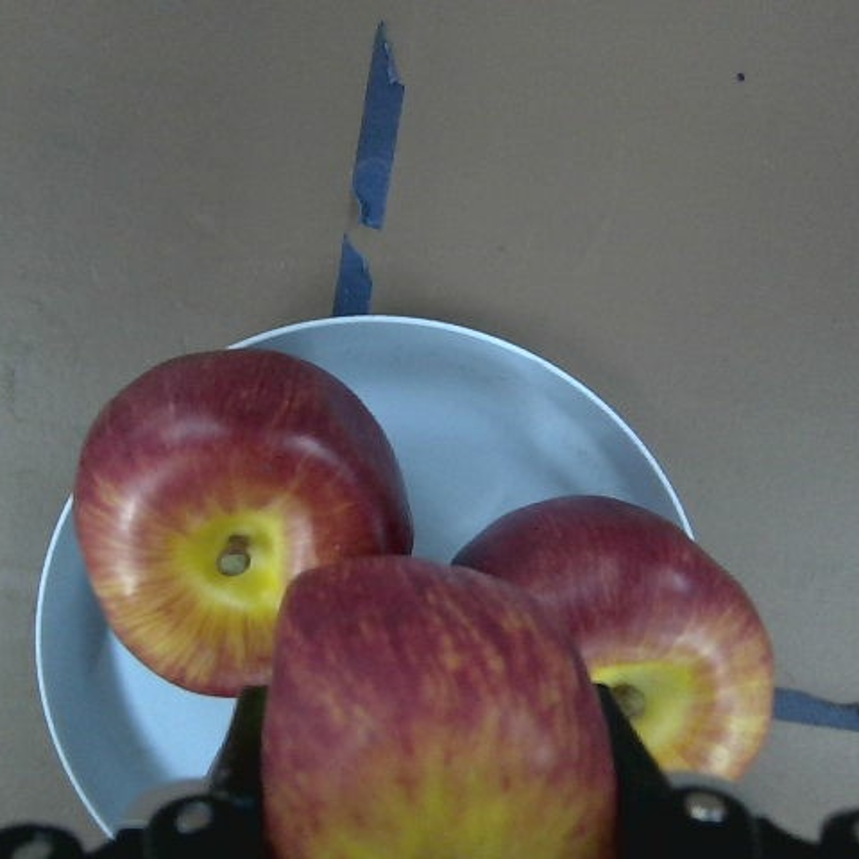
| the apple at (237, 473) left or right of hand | left |
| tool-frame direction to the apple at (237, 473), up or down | up |
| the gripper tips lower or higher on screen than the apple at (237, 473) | lower |
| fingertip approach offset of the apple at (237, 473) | 1.0 cm |
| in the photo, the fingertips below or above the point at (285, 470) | below |
